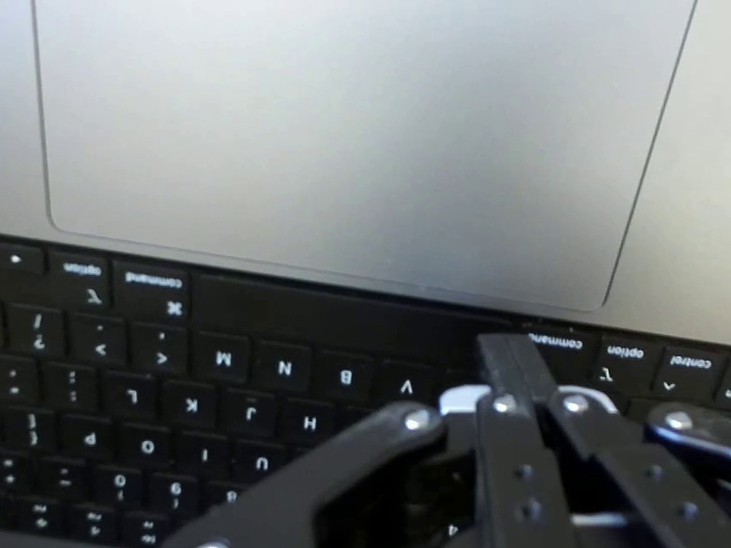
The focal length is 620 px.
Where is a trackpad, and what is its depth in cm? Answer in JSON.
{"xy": [400, 141], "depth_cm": 16.5}
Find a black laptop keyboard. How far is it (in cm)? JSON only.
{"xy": [112, 382], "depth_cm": 19.8}
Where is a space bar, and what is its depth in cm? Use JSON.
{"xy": [351, 322], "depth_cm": 18.7}
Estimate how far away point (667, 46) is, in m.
0.15
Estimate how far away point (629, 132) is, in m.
0.16
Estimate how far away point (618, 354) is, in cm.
18.6
